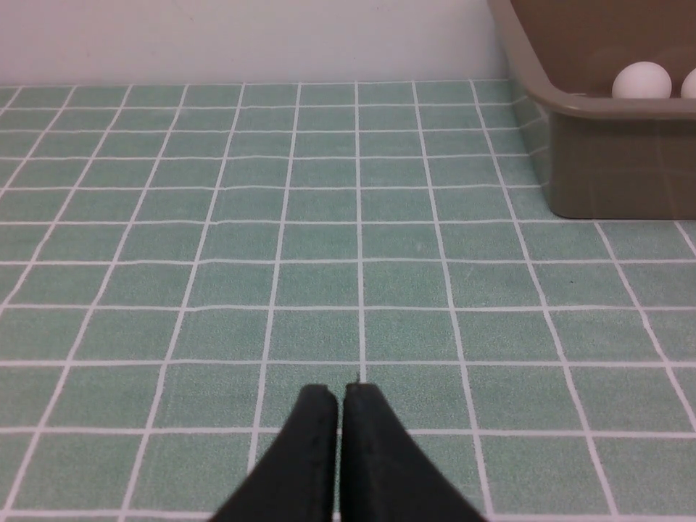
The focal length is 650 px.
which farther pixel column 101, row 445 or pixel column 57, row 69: pixel column 57, row 69
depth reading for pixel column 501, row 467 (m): 0.28
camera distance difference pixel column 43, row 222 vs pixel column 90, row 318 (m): 0.07
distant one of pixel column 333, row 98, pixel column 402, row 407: pixel column 333, row 98
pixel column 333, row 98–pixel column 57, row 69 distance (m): 0.24
